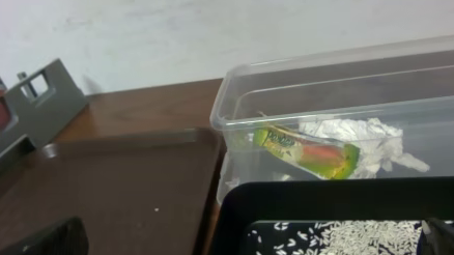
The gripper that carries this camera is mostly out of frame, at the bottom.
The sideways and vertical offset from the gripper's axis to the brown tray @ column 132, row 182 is 14.0cm left and 16.0cm down.
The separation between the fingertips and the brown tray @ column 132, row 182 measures 33.8cm.
